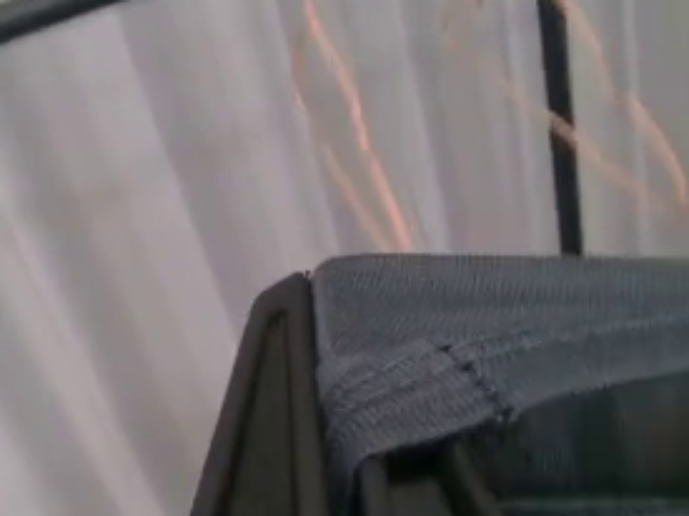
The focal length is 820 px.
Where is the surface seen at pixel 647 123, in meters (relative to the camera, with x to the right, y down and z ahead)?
(0.516, -0.227, 1.484)

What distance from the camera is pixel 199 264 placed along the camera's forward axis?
1259 millimetres

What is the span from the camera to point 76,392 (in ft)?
4.087

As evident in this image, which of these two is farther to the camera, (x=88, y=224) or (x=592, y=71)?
(x=592, y=71)

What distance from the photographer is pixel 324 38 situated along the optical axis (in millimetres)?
1206

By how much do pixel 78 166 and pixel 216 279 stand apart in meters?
0.279

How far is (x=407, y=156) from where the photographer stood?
1.322 m

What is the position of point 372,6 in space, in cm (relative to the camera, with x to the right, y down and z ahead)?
(3.7, -36.7, 123.3)

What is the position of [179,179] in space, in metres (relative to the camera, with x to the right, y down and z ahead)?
(-0.246, -0.117, 1.204)

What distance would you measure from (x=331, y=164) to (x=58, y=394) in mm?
565

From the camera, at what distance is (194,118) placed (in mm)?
1186

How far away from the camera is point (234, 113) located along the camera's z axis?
1.212 meters

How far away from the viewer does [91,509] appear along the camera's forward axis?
1339 mm

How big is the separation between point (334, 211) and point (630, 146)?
554 mm

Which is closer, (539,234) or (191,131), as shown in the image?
(191,131)

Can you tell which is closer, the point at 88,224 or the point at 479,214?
the point at 88,224

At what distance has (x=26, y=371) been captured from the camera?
1.209 m

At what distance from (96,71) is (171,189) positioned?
0.200 meters

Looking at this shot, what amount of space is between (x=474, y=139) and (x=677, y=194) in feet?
1.467

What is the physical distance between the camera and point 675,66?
147.8 centimetres

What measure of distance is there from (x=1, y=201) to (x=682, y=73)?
1.144 meters
